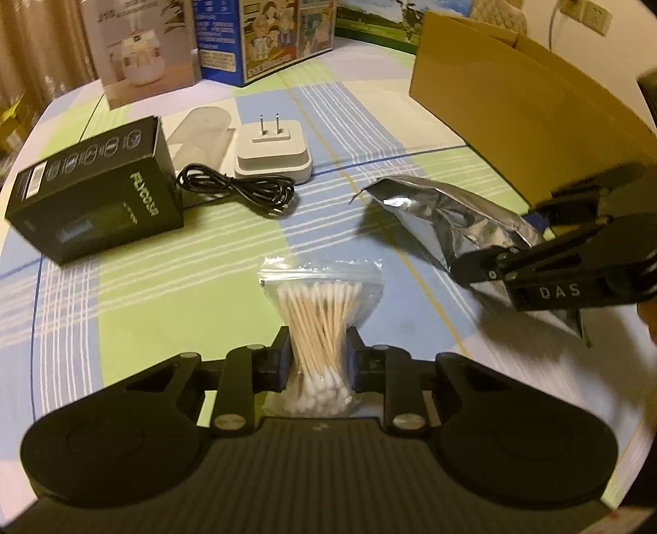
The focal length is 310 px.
Prompt: So how far away from us is the spot at [256, 305] in this picture in millimetres? No need to be exact.
Response: That's 184 mm.

Prompt: Is the separation between the spot at [122, 171] and the camera under 310 mm? True or false?
Response: true

Prompt: I need to know which is nearer the camera, the spot at [499, 338] or the spot at [421, 249].
Response: Going with the spot at [499, 338].

Prompt: Is the separation between the spot at [567, 208] and the camera under 100 mm? True or false?
Response: false

Prompt: I want to know how far the spot at [225, 83] is from the camera. Report lengths in millimetres. No need to be exact.
Response: Roughly 357 mm from the viewpoint.

Prompt: the depth at the spot at [389, 136] in millimetres? No need to be exact.
Response: 297 mm, roughly.

Prompt: Between the spot at [389, 136] and the spot at [421, 249], what's the distance in millimetres? No need to be exact.
Response: Looks like 146 mm.

